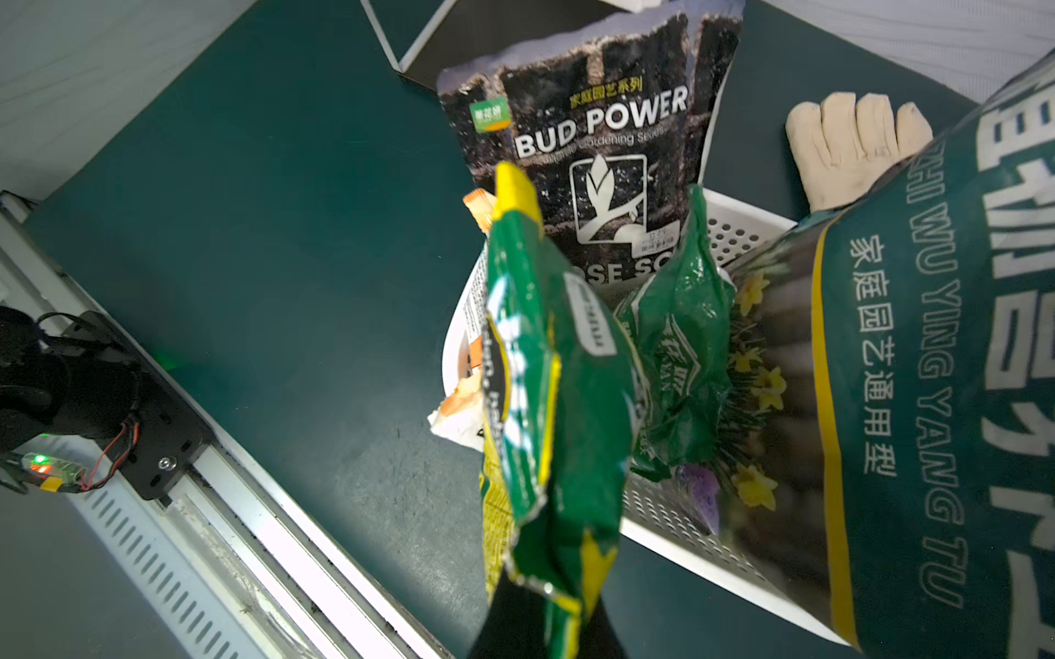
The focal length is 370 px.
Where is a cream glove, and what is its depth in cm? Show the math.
Location: (848, 145)
Endpoints: (796, 163), (925, 120)
Size in pixels = √((925 − 796)² + (163 − 120)²) = 136 px
Real size ≈ 13.9 cm
Depth = focal length × real size / size in pixels = 370 × 13.9 / 136 = 37.8 cm
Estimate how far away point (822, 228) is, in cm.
19.1
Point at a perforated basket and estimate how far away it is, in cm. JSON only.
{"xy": [742, 227], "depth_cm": 31.3}
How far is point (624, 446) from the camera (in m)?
0.07
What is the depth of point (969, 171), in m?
0.14
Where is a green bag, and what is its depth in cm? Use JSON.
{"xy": [566, 543], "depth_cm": 6.3}
